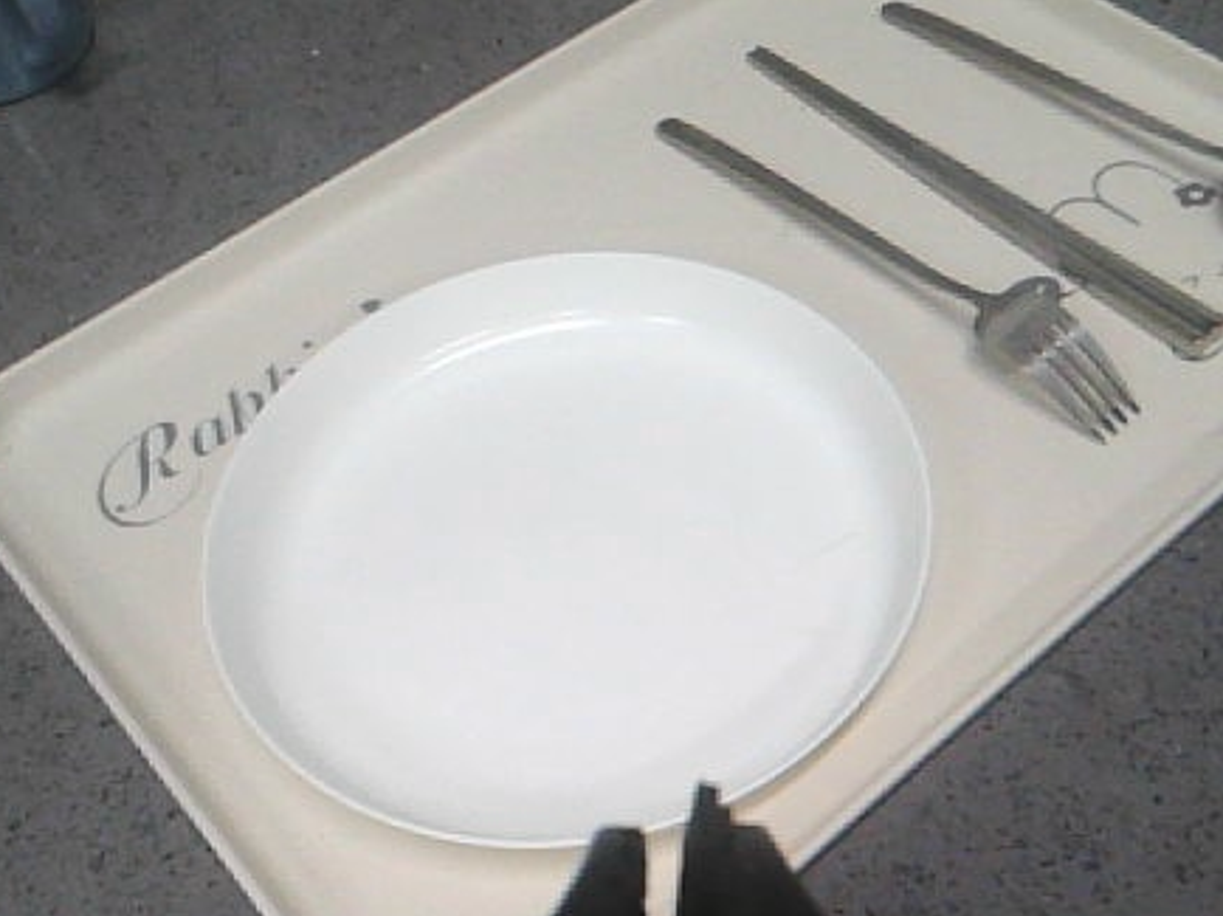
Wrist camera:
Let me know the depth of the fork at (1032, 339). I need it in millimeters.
approximately 385 mm
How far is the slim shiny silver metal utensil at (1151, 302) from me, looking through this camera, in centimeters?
approximately 39.4 cm
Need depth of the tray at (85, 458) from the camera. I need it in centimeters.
approximately 39.6 cm
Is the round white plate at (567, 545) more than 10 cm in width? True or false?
true
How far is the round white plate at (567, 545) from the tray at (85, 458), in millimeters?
approximately 146 mm
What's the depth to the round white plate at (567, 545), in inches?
approximately 14.3 in
